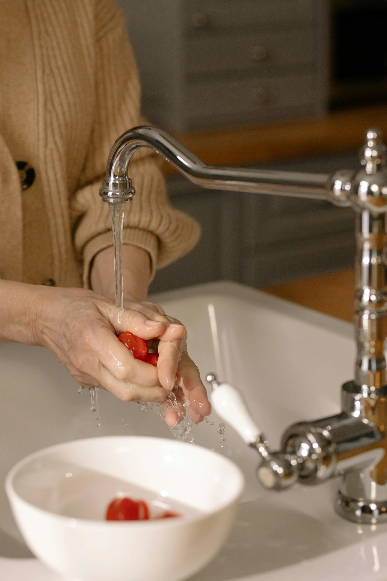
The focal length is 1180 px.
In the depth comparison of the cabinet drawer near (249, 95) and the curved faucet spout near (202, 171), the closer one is the curved faucet spout.
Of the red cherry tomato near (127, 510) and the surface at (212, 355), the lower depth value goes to the red cherry tomato near (127, 510).
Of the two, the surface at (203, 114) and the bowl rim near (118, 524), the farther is the surface at (203, 114).
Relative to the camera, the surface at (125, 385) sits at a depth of 968 millimetres.
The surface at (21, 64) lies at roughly 1267 millimetres from the camera.
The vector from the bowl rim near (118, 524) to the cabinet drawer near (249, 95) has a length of 2300 millimetres.
